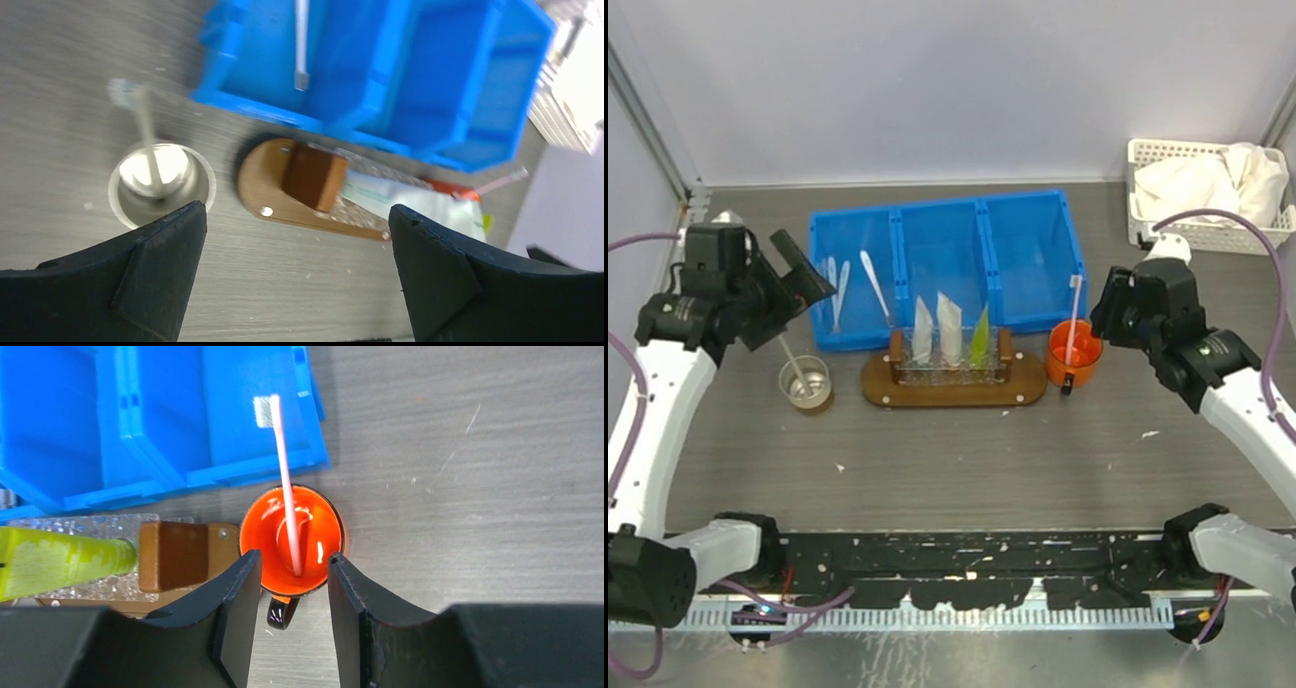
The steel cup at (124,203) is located 18.4 centimetres from the end effector's fingertips.
